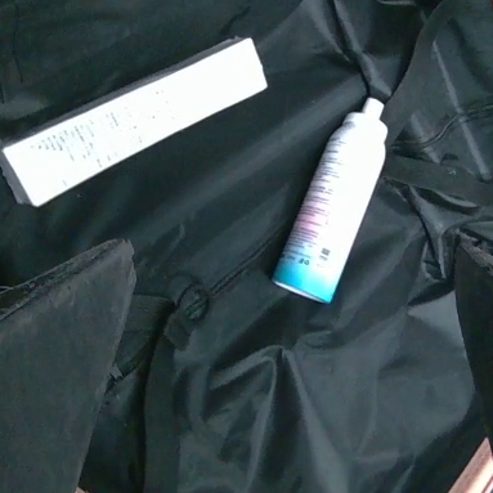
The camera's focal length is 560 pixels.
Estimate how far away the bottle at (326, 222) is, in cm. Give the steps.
True span ~ 15.8 cm
Opposite edges: (299, 294), (375, 100)
Span in pixels = sqrt((375 - 299)**2 + (294 - 100)**2) = 208 px
Distance from the camera = focal length * true span / span in pixels = 560 * 15.8 / 208 = 42.5 cm
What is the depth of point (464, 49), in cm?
45.2
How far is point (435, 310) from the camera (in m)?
0.475
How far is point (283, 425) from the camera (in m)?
0.379
